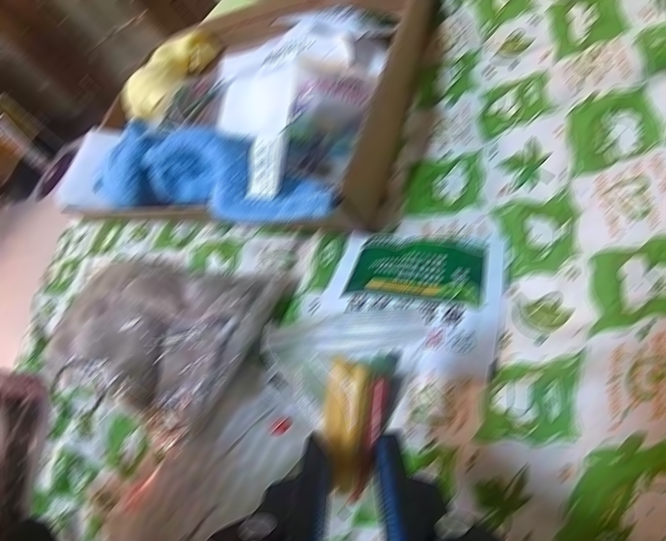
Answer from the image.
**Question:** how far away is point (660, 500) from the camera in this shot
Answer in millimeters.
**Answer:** Around 68 mm.

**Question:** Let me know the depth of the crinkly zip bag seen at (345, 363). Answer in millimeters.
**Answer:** Around 123 mm.

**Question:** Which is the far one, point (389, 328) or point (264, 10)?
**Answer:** Point (264, 10).

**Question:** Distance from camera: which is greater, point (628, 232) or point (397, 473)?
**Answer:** Point (628, 232).

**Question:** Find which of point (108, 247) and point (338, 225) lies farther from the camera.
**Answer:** Point (108, 247).

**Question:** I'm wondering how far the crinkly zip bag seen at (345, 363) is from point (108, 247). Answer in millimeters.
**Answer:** Around 271 mm.

